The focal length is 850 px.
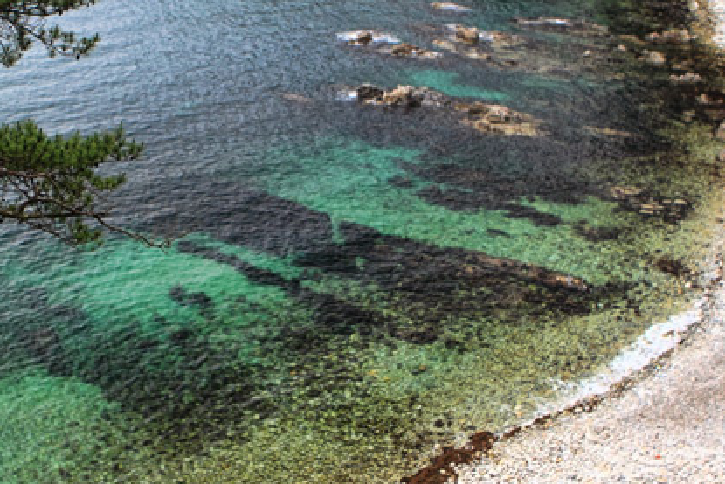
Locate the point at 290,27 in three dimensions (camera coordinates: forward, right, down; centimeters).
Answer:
(4385, -386, -1113)

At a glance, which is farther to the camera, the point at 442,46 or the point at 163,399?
the point at 442,46

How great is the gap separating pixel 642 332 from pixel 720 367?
1804 millimetres

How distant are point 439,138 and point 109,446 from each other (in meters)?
18.9

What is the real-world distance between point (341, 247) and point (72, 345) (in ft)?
27.6

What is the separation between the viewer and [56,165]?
8.83m

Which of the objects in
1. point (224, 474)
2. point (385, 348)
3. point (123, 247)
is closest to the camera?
point (224, 474)

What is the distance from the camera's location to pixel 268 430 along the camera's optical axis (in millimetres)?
17705

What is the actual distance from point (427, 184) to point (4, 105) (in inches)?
688

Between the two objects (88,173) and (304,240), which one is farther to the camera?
(304,240)

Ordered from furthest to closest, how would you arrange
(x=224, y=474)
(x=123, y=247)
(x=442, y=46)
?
(x=442, y=46) → (x=123, y=247) → (x=224, y=474)

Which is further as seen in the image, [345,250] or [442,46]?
[442,46]

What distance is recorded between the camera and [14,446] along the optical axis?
16.7 m

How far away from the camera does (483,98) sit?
35.6 m

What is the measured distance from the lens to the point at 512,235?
25.8 metres

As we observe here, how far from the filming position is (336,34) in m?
42.9

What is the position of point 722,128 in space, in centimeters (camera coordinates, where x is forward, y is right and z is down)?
(3354, 1266, -416)

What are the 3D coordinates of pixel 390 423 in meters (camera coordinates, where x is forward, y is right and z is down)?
(18.17, 0.47, 3.75)

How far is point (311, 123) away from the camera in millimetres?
33323

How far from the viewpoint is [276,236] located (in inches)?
1000

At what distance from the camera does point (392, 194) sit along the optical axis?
27993 mm

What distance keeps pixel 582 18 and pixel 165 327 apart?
3261 centimetres

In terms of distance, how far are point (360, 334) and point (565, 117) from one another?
16696mm
